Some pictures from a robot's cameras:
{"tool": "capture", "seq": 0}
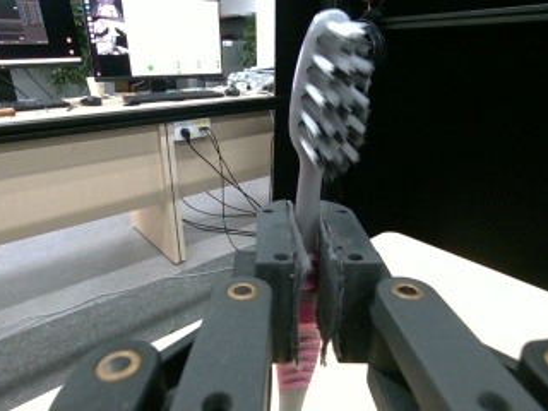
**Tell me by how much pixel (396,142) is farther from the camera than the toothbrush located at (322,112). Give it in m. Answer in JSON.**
{"result_m": 1.23}

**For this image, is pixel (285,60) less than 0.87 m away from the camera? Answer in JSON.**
{"result": false}

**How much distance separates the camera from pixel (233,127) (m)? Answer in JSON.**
{"result_m": 1.72}

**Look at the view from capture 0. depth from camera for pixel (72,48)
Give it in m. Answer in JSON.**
{"result_m": 1.62}

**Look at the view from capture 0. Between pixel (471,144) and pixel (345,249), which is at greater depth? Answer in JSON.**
{"result": "pixel (471,144)"}

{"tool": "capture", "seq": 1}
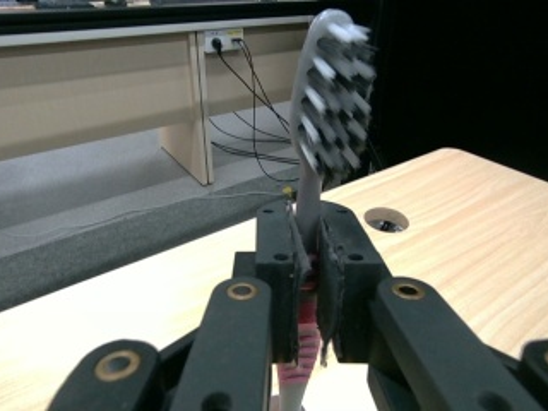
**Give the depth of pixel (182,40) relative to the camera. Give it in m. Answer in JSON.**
{"result_m": 1.39}

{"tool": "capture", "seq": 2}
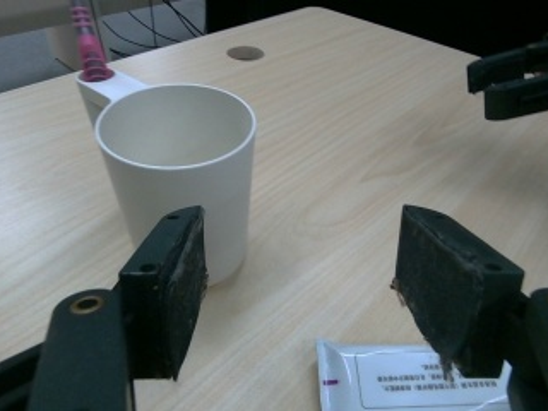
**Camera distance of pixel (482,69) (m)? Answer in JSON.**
{"result_m": 0.29}

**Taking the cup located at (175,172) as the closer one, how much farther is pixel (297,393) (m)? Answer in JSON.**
{"result_m": 0.03}

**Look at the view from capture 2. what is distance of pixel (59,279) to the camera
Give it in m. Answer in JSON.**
{"result_m": 0.22}

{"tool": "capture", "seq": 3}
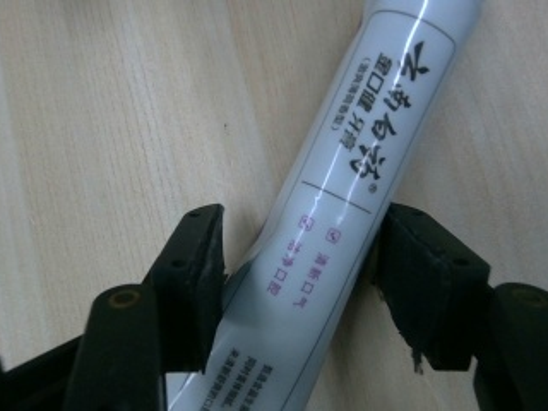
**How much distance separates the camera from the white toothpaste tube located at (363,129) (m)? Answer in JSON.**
{"result_m": 0.08}

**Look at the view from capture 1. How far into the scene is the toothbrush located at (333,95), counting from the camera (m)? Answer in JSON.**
{"result_m": 0.08}

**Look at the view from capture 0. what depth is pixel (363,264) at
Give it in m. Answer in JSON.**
{"result_m": 0.08}

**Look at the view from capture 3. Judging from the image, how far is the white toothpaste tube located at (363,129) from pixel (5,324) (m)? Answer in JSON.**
{"result_m": 0.13}

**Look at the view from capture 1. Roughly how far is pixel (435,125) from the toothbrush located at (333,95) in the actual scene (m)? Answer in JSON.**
{"result_m": 1.33}

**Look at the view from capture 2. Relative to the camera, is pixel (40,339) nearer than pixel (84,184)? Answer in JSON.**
{"result": true}

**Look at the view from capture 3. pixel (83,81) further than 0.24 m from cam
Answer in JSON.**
{"result": false}

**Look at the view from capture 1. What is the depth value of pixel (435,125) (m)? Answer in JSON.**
{"result_m": 1.27}

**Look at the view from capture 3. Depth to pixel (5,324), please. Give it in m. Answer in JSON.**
{"result_m": 0.12}

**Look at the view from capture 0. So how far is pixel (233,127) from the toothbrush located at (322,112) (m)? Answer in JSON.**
{"result_m": 1.68}

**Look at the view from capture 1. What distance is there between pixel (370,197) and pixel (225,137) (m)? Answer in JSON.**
{"result_m": 1.84}

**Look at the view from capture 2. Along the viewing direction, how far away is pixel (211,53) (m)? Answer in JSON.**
{"result_m": 0.48}

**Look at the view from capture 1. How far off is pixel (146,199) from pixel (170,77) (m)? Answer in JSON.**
{"result_m": 0.54}

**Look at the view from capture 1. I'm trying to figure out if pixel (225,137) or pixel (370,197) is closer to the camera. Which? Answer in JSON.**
{"result": "pixel (370,197)"}

